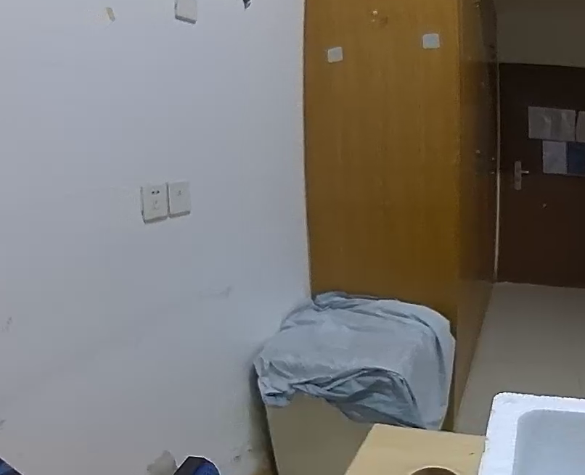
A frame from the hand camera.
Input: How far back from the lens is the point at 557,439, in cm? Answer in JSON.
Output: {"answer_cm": 23.2}
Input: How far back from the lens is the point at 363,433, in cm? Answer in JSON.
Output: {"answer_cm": 121.8}
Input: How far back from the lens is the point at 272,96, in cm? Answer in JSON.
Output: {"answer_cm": 150.6}
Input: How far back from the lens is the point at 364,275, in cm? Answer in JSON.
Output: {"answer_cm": 170.3}
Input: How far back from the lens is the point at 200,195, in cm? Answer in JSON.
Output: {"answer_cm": 121.1}
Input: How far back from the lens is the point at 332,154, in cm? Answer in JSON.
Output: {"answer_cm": 168.8}
